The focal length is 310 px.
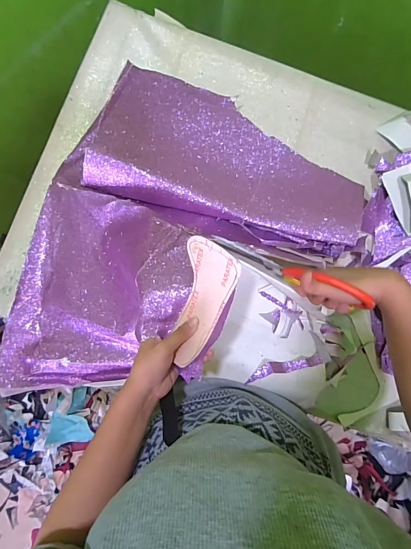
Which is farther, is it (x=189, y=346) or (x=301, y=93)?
(x=301, y=93)

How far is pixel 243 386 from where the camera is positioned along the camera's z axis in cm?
49.5

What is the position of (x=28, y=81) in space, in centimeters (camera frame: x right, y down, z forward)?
(-41.6, -45.4, 73.8)

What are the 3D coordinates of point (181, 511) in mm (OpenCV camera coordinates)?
(-18, 176, 233)

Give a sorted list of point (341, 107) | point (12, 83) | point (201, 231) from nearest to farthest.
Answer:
point (201, 231) → point (341, 107) → point (12, 83)

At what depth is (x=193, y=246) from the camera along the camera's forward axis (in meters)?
0.38

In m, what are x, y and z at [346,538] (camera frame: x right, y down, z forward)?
(0.098, 0.185, 0.219)

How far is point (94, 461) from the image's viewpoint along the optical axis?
0.36 metres

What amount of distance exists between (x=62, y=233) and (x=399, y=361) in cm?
52.1

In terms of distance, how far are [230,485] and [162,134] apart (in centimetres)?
48.0

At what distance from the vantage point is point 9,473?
118.0 cm

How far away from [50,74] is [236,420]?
0.88m

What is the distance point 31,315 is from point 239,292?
0.35 meters

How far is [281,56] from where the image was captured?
1167 mm

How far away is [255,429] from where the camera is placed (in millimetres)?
389

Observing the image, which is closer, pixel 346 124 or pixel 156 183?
pixel 156 183

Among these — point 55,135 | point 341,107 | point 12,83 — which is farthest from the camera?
point 12,83

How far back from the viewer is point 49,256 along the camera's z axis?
0.53m

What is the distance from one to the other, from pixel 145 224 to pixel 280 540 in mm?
374

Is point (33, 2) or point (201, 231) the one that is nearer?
point (201, 231)

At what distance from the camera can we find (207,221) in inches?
20.26

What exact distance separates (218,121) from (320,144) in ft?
0.69

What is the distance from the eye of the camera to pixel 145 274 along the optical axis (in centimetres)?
41.1
